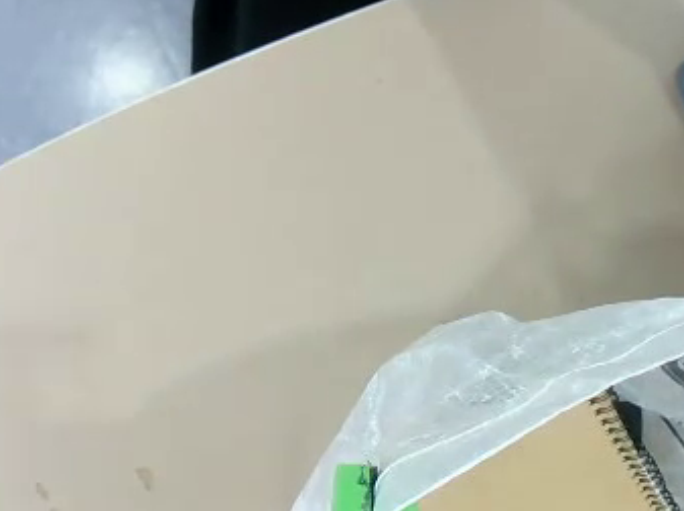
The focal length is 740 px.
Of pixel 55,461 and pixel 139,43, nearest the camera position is pixel 55,461.
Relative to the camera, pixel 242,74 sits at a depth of 39cm.
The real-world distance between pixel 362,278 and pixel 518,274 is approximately 9cm.
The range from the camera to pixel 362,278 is 39cm.
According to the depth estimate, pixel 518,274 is 40cm from the camera.
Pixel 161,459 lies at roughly 37cm from the camera.
